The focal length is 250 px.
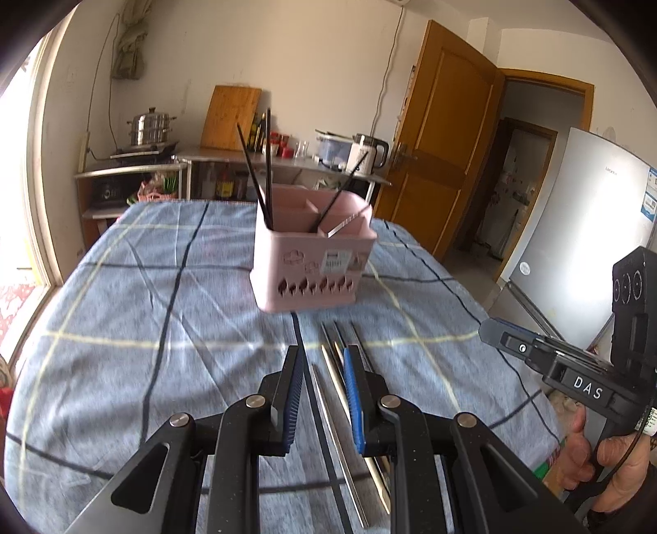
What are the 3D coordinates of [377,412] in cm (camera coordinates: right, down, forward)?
(1.7, 4.1, 7.5)

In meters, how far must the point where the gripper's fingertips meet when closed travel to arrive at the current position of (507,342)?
0.128

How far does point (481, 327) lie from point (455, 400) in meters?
0.155

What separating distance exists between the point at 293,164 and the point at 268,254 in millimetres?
1165

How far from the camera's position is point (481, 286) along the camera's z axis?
2.310 m

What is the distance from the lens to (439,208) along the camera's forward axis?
1670mm

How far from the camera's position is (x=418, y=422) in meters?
0.067

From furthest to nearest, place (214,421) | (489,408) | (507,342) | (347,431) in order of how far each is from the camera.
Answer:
(489,408) > (347,431) > (507,342) > (214,421)

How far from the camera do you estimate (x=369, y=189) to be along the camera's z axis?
1.362m

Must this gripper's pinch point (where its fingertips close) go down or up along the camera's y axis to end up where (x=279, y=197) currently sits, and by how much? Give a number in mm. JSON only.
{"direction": "up", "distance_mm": 158}

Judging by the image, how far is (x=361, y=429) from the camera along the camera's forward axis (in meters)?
0.069

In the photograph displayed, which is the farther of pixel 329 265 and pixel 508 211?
pixel 508 211

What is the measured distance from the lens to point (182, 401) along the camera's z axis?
7.48 inches

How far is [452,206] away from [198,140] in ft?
6.134

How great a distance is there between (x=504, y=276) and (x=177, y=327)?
3.136 metres

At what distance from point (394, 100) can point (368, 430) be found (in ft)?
6.583

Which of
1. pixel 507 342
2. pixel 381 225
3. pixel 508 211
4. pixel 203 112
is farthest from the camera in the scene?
pixel 508 211

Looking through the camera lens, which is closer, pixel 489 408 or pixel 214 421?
pixel 214 421

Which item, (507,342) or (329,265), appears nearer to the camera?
(507,342)

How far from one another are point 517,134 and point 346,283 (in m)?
3.629

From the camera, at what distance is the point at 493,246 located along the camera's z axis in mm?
3286

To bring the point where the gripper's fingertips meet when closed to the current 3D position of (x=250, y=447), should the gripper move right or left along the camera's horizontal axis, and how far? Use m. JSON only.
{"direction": "left", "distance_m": 0.021}

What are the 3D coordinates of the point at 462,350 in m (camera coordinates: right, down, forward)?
(0.209, 0.096, 0.339)

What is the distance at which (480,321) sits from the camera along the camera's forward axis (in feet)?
1.325

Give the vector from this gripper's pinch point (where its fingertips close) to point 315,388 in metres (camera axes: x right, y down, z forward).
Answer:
(-0.010, 0.068, 0.114)

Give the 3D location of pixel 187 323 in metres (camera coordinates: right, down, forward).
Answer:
(-0.164, 0.042, 0.265)

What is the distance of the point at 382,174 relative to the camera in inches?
56.28
